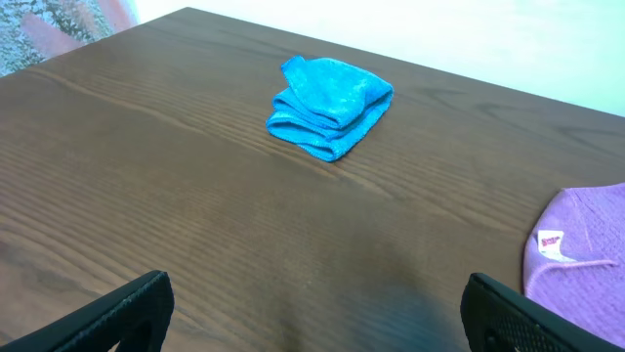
Prompt: If you measured straight from the point at <467, 102> to the point at <47, 226> with a ruler, what would you get, in centimetres? Say it as you would aloud.
Response: Fifty-three centimetres.

Prompt: Measure the point at <215, 71> to the point at <399, 154>, straight line. Use centimetres. Say it as you would aloud.
Response: Thirty centimetres.

Prompt: the point at <240, 223> vs the point at <467, 102>, which is further away
Response: The point at <467, 102>.

Prompt: i need the depth for the point at <71, 185>
Use centimetres. Say it as you would aloud.
Response: Thirty centimetres.

Prompt: Which of these two is further from the camera: the point at <215, 71>, the point at <47, 226>?
Response: The point at <215, 71>.

